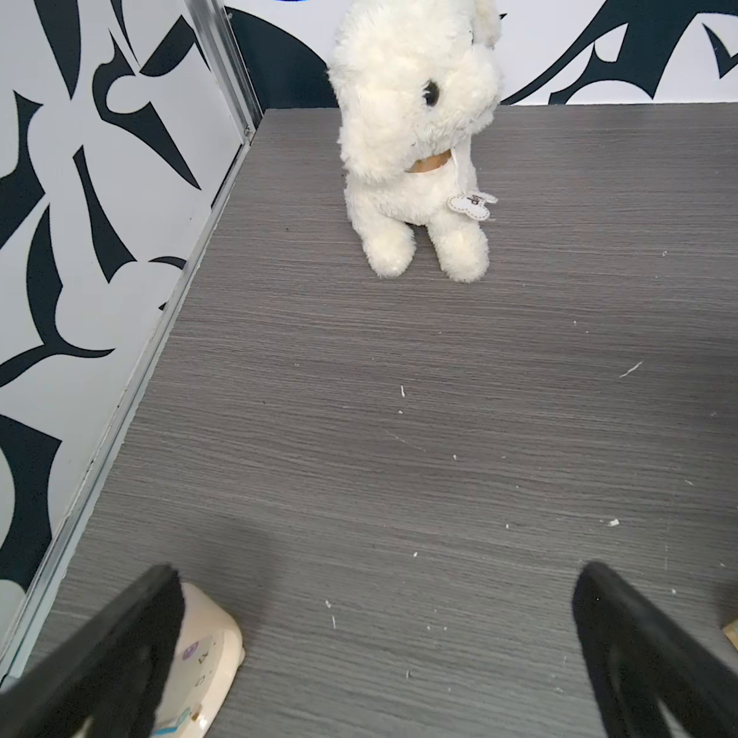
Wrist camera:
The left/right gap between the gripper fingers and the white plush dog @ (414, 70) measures 0.027 metres right.
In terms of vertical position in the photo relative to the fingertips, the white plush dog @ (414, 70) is further up.
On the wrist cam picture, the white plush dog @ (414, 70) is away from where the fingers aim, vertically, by 0.119 metres up.
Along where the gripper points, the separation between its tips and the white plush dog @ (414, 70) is 0.232 metres.
